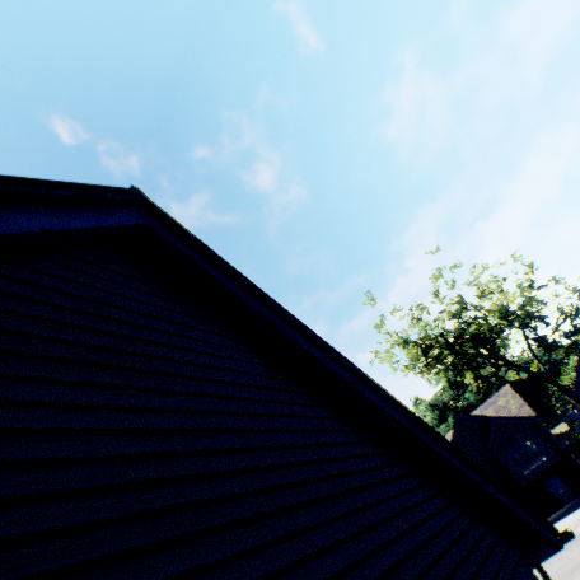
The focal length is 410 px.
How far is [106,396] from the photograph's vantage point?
89.7 inches

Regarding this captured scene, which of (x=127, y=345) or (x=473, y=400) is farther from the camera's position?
(x=473, y=400)

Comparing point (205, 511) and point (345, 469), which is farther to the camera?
point (345, 469)

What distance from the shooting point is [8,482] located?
5.17 feet

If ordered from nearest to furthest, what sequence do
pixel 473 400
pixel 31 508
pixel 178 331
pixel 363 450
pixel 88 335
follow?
pixel 31 508 < pixel 88 335 < pixel 178 331 < pixel 363 450 < pixel 473 400

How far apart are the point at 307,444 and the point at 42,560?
2.23 m

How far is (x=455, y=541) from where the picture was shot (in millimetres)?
3876

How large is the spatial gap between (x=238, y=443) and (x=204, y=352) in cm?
92

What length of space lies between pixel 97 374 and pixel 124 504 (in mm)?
816

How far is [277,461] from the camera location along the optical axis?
2.88m

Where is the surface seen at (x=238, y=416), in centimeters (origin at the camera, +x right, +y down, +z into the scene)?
(-38, 97, 300)

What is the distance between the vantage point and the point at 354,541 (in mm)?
2727

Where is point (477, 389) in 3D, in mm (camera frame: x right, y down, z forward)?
(33485, 18087, 68872)

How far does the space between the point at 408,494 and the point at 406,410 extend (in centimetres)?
91

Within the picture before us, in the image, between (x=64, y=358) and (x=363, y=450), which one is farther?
(x=363, y=450)

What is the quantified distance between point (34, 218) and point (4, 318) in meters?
0.58

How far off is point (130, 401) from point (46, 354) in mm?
497

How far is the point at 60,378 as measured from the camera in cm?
217

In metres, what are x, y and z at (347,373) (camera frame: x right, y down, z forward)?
(0.63, 0.93, 4.30)

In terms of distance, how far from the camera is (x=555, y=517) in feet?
97.5

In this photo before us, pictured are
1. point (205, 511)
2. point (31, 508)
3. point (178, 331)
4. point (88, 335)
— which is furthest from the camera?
point (178, 331)

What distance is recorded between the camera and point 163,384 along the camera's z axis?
2.70m

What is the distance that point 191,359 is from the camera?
10.4ft
